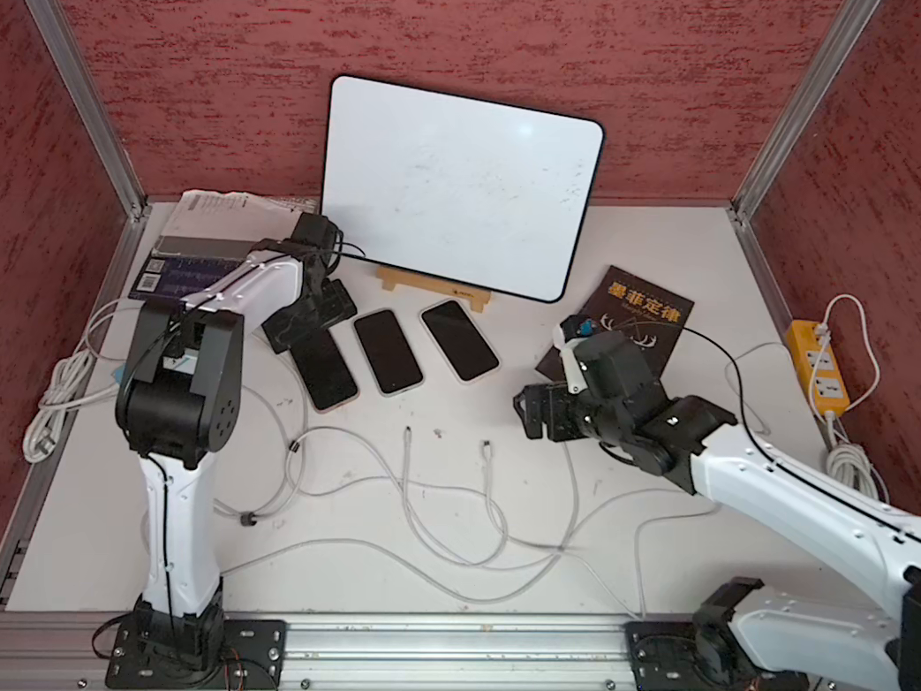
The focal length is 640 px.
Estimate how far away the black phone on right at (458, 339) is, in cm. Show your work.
Actual size ≈ 15.0 cm
Edge pixels: (432, 303), (484, 375)
Size in pixels = √((484 - 432)² + (375 - 303)²) = 89 px
Distance from the camera = focal length × actual size / size in pixels = 640 × 15.0 / 89 = 107.9 cm
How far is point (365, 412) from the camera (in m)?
0.961
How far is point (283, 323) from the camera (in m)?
0.931
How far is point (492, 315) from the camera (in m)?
1.060
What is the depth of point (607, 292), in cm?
107.1
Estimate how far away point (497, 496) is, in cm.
87.6
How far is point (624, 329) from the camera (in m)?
1.024
